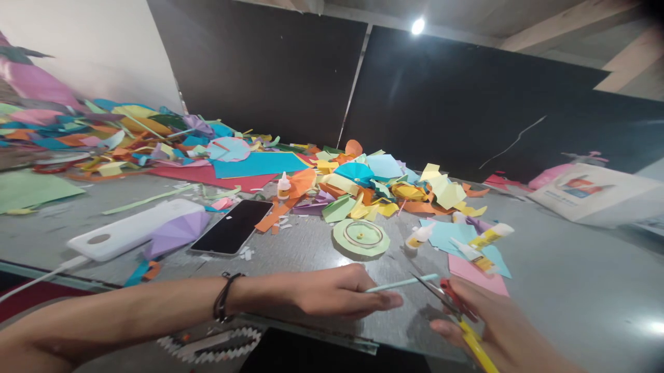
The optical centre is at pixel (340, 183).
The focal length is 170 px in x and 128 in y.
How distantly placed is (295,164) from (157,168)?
0.40m

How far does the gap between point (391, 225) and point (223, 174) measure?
0.53 meters

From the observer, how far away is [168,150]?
1.647 feet

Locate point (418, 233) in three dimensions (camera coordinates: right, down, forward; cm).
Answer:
(16.3, 13.8, 35.1)

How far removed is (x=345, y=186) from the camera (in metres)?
0.49

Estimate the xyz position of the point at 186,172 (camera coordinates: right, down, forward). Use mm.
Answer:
(-445, -44, 487)

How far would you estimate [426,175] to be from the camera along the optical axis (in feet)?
1.89

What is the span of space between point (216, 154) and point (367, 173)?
52.1cm

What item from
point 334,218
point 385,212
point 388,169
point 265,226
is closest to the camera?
point 265,226

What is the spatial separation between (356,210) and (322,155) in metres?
0.42

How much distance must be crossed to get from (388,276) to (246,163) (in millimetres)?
610

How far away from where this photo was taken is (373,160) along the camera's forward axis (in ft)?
2.12

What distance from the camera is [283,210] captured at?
410 millimetres

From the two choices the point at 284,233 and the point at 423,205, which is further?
the point at 423,205

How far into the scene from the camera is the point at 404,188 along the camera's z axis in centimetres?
51.2

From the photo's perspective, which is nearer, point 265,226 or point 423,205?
point 265,226

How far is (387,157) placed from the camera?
65.5 cm

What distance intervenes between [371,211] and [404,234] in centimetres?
11.0

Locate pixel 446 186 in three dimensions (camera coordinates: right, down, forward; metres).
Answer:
(0.357, 0.010, 0.565)

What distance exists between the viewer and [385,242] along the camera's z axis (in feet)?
1.18

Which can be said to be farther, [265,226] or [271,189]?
[271,189]

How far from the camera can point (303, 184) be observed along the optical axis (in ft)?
1.39

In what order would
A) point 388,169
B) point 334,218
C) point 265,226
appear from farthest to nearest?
point 388,169 > point 334,218 > point 265,226
